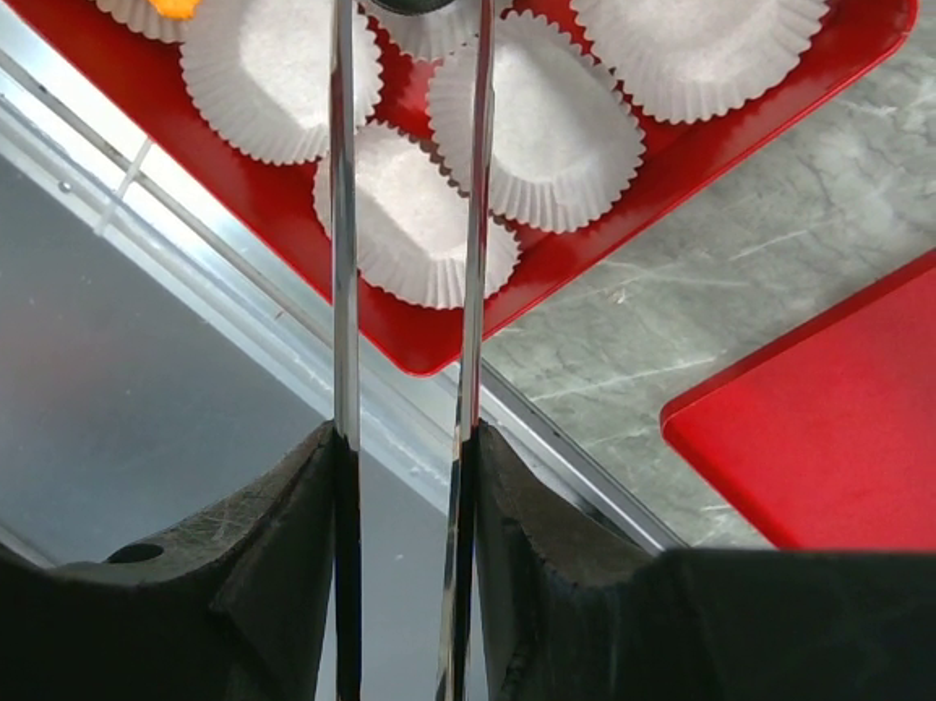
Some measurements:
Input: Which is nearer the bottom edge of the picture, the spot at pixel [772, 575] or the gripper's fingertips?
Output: The spot at pixel [772, 575] is closer to the bottom edge than the gripper's fingertips.
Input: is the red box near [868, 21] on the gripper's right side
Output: Yes
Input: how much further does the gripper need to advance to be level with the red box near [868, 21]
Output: About 0.109 metres, forward only.
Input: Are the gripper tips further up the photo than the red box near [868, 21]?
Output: No.
